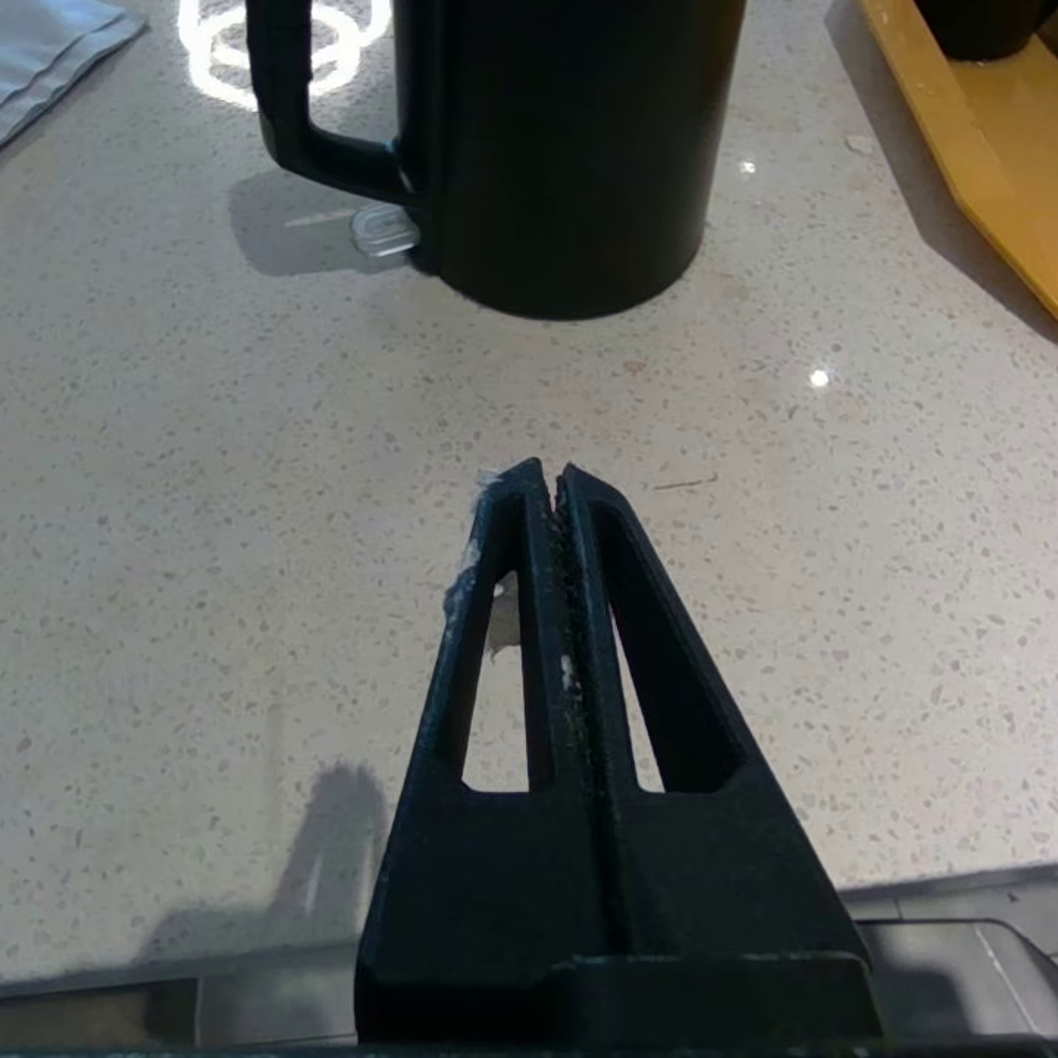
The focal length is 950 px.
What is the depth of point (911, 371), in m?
0.39
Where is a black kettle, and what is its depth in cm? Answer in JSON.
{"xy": [550, 147], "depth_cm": 33.6}
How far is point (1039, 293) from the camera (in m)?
0.39
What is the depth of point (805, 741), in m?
0.31
